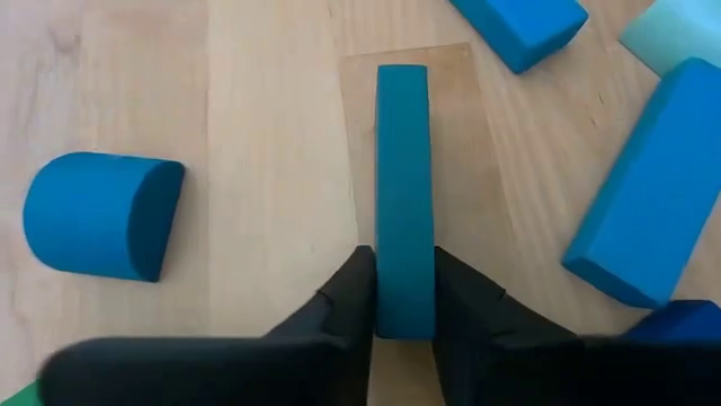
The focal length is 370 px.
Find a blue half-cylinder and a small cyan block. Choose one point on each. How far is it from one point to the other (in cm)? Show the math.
Blue half-cylinder: pixel (101, 201), depth ~ 9.7 cm
Small cyan block: pixel (526, 28), depth ~ 11.5 cm
Offset in the image plane ~ 13.3 cm
Depth offset = 11.5 - 9.7 = 1.8 cm
Straight-line distance = sqrt(offset in the image plane**2 + depth offset**2) = sqrt(13.3**2 + 1.8**2) = 13.4 cm
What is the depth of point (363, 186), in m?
0.118
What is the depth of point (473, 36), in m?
0.130
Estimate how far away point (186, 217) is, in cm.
11.6
